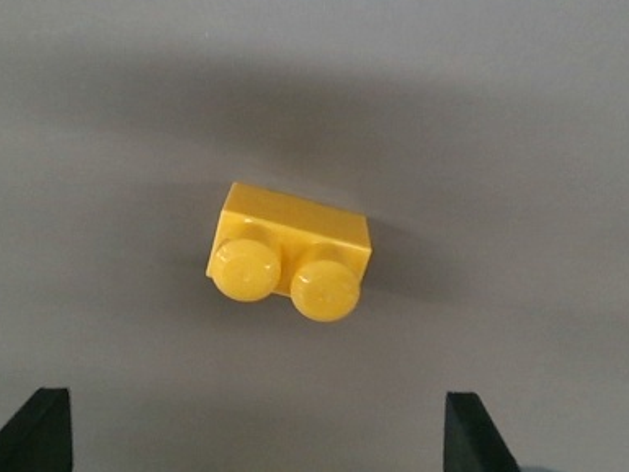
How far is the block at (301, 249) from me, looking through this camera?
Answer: 257 mm
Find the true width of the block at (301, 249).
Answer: 43 mm
